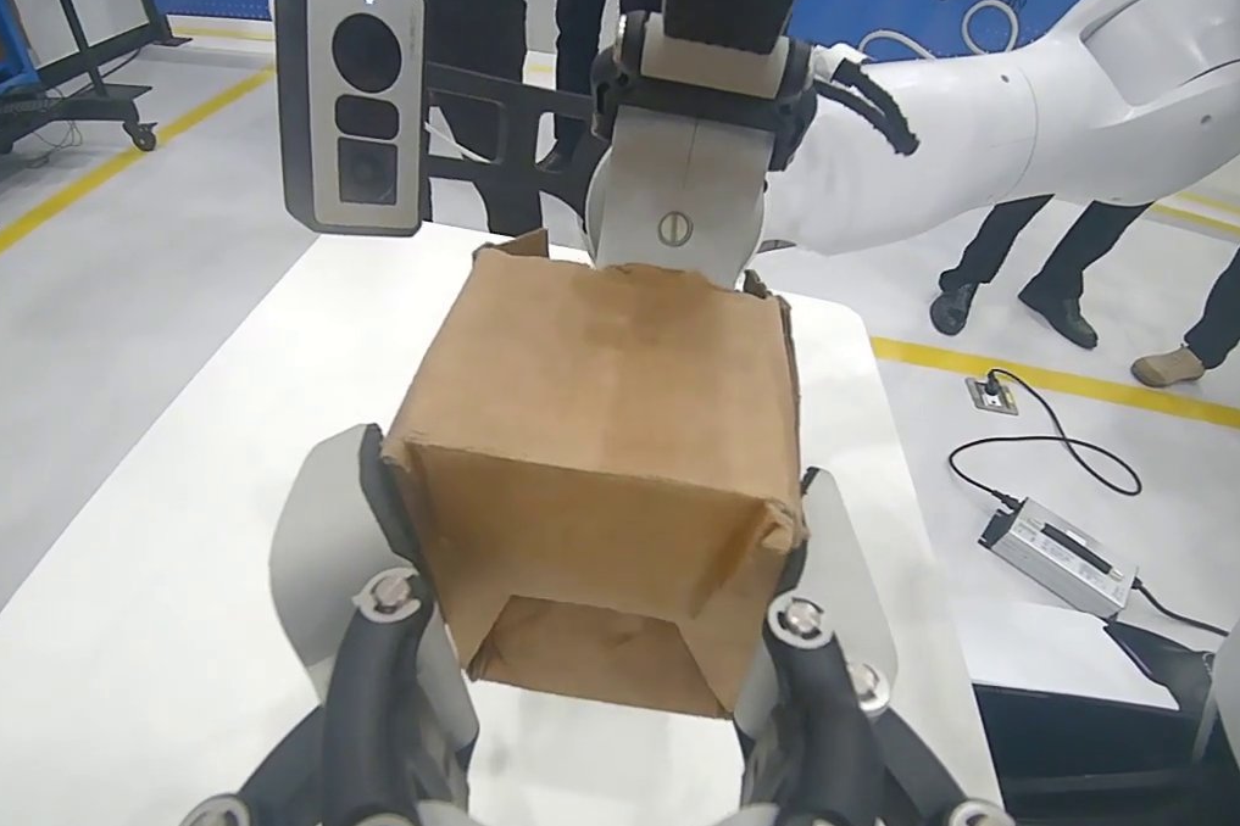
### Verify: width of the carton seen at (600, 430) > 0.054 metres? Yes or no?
yes

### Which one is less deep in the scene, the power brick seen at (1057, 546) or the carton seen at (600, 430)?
carton

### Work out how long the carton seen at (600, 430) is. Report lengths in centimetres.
10.3

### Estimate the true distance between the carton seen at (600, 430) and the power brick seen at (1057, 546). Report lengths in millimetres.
1398

